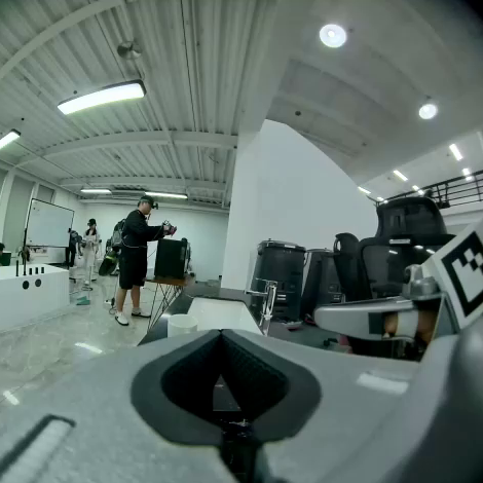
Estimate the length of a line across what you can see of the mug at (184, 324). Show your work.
Real size ≈ 7.9 cm
Opposite edges: (167, 327), (197, 322)
Size in pixels = √((197 − 167)² + (327 − 322)²) = 30 px
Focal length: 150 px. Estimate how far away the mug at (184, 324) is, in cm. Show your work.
Distance from the camera = focal length × real size ÷ size in pixels = 150 × 7.9 ÷ 30 = 39.5 cm
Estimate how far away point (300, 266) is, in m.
1.780
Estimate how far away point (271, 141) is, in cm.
246.0
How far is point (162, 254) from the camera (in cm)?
193.4
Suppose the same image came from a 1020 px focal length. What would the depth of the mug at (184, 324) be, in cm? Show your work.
Distance from the camera = focal length × real size ÷ size in pixels = 1020 × 7.9 ÷ 30 = 268.6 cm
